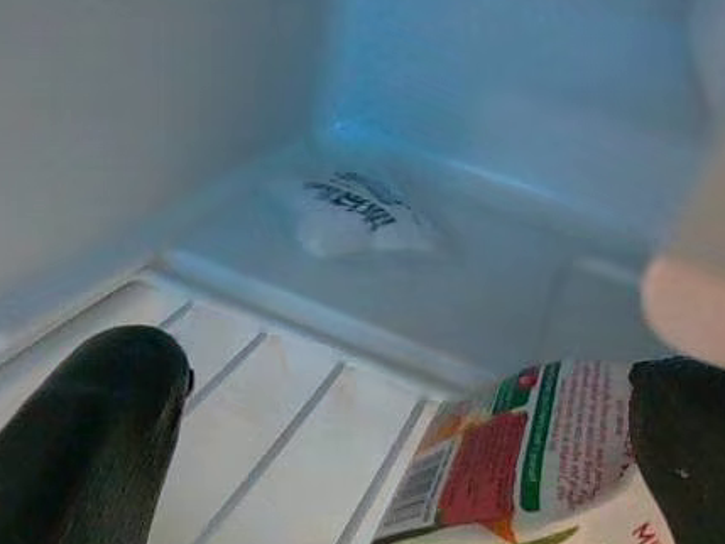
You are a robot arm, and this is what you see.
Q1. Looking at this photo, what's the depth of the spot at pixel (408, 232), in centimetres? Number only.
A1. 30.3

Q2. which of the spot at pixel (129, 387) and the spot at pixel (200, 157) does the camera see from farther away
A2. spot at pixel (200, 157)

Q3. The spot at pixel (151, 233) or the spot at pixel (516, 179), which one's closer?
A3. spot at pixel (151, 233)

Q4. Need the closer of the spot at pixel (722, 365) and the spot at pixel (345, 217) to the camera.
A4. spot at pixel (722, 365)

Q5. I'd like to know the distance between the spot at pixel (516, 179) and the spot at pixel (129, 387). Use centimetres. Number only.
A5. 26.4

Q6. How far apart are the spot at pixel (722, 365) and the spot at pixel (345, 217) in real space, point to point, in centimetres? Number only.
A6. 22.9

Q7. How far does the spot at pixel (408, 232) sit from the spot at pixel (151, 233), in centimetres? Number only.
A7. 11.1

